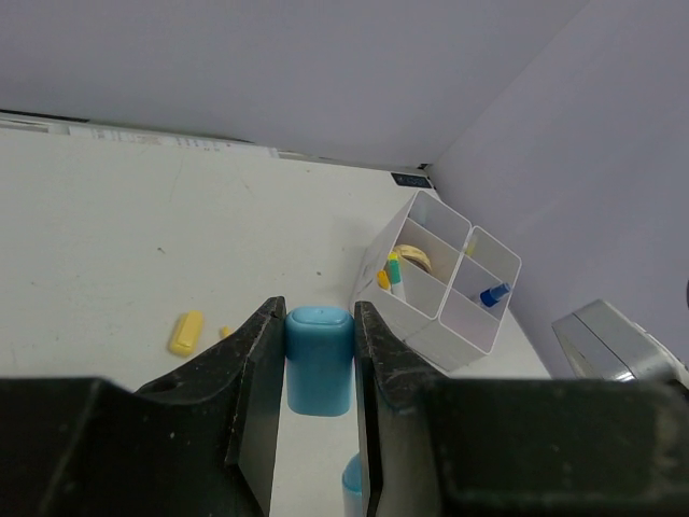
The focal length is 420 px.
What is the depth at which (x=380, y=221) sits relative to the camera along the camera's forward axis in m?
0.729

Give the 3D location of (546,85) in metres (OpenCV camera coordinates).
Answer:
(0.385, -0.324, 0.767)

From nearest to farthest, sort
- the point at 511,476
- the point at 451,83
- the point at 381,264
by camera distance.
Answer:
the point at 511,476 → the point at 381,264 → the point at 451,83

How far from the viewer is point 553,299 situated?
776 mm

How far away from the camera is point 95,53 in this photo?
0.477m

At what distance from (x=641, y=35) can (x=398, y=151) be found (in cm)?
43.0

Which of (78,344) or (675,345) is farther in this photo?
(675,345)

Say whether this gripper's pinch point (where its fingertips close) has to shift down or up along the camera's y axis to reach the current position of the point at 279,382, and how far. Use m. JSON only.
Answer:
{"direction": "down", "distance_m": 0.018}

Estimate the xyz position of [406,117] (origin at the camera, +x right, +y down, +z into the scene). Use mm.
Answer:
(132, -271, 792)

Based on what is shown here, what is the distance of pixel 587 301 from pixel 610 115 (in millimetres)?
313

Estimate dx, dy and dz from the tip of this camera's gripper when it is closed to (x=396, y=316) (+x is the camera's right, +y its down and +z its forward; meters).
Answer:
(0.084, 0.053, 0.402)

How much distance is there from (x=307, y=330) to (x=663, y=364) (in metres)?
0.120

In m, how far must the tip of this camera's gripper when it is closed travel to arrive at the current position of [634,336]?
0.113

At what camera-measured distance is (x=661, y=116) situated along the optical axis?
2.101ft

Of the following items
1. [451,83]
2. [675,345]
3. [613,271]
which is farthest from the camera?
[451,83]

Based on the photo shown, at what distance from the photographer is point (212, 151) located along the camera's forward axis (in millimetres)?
611

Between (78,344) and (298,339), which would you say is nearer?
(298,339)

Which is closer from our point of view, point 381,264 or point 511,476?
point 511,476

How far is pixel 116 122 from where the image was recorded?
566 millimetres

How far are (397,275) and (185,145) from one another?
0.353 metres

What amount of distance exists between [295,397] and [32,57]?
0.520 metres

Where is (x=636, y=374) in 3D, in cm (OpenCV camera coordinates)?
(10.2, 3.8, 14.2)

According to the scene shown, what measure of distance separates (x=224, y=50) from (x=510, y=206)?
1.944 ft

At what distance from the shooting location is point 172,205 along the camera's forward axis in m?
0.521

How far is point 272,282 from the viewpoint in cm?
53.3

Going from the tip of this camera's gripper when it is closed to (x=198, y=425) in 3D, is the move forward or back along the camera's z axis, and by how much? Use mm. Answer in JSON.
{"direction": "back", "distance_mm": 96}

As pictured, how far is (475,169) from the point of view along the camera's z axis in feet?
2.912
